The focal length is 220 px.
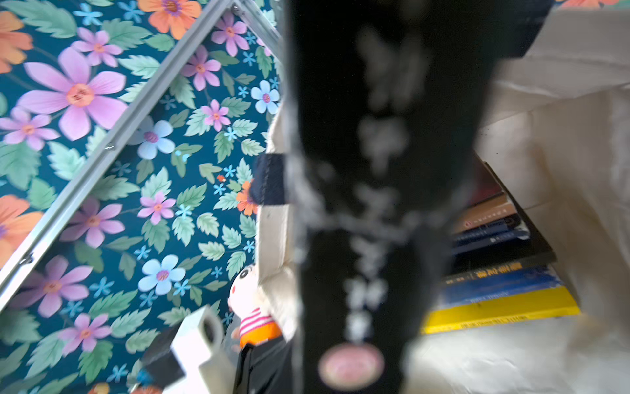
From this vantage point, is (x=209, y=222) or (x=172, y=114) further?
(x=209, y=222)

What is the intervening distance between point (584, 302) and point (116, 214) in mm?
725

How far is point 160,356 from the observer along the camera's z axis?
171 mm

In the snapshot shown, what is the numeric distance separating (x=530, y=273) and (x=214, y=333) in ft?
0.928

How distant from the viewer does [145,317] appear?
0.521 meters

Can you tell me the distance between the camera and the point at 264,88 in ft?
2.116

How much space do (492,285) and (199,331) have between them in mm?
264

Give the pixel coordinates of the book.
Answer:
(375, 170)

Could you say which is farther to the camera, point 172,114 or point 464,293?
point 172,114

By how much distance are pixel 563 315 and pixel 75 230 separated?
736 mm

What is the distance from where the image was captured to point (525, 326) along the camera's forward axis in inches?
8.30

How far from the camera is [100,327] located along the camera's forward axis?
0.470 m

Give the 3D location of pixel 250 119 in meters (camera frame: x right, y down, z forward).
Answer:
(-0.206, -0.193, 0.626)

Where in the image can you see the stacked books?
[501,282]

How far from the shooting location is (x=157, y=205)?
511 millimetres

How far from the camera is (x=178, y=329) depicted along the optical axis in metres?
0.189

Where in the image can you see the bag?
[562,153]

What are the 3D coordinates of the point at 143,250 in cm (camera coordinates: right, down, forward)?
(-41.4, 12.4, 50.5)

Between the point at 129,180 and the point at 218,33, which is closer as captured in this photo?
the point at 129,180

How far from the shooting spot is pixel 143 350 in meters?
0.524
